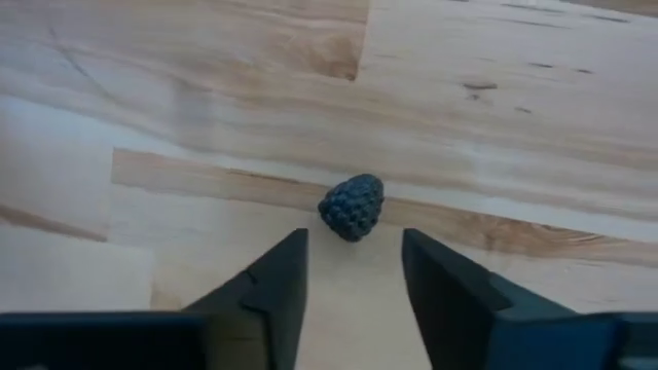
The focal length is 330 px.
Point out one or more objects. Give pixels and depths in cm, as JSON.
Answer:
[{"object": "tiny bumpy dark red berry", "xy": [352, 207], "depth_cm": 12.3}]

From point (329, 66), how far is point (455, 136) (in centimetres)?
5.9

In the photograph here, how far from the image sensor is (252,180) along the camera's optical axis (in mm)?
141

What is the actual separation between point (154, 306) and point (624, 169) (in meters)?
0.21

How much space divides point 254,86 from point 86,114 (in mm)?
73

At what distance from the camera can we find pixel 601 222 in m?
0.14

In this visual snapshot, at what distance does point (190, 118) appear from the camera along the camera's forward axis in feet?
0.45

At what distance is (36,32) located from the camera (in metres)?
0.14

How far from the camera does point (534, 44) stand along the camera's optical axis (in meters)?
0.13

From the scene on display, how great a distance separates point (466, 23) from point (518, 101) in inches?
1.47

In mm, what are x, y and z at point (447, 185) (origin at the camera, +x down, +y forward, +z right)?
(-1, 139, 48)

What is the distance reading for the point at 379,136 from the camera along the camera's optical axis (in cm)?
13.7

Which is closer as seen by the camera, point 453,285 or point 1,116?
point 453,285

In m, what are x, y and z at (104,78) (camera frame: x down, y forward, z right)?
(-0.045, 0.137, -0.094)

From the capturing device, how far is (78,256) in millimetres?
150

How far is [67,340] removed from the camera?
0.03 m

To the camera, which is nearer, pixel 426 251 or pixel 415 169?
pixel 426 251
